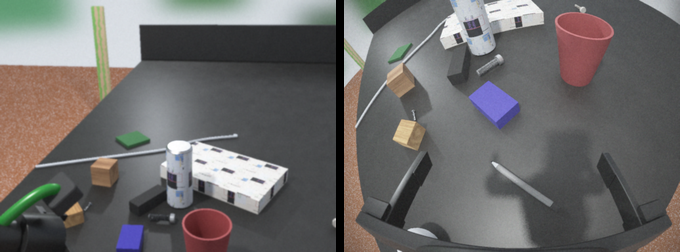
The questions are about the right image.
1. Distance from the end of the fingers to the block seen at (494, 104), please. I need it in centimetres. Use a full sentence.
The straight-line distance between the gripper tips and the block seen at (494, 104) is 13.6 centimetres.
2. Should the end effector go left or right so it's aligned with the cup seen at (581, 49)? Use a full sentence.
To line up with the cup seen at (581, 49), the gripper must shift right.
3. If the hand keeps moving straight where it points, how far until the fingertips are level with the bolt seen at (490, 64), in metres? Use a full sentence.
Projected onto the approach axis, the distance from the fingertips to the bolt seen at (490, 64) comes to 0.215 metres.
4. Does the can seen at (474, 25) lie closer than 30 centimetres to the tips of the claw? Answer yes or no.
Yes
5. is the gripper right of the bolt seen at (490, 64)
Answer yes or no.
Yes
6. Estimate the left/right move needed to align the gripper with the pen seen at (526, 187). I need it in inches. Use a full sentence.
The side-to-side move that centers the gripper on the pen seen at (526, 187) is 0.5 inches to the right.
